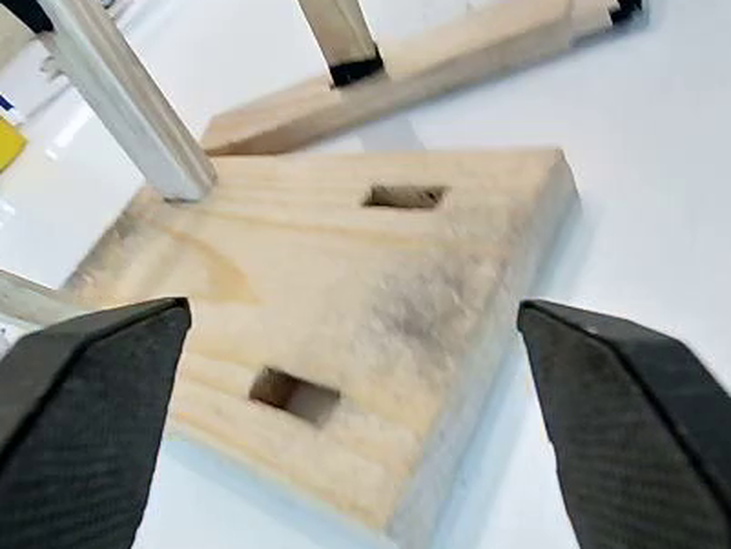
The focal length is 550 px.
pixel (179,245) vs pixel (482,458) nearer - Pixel (482,458)
depth of pixel (409,241) - 19.5 cm
distance pixel (584,372) to pixel (482,458) - 9.4 cm
depth reading for pixel (655,347) - 7.0 cm
pixel (133,329)/pixel (104,259) farther from lens - Pixel (104,259)
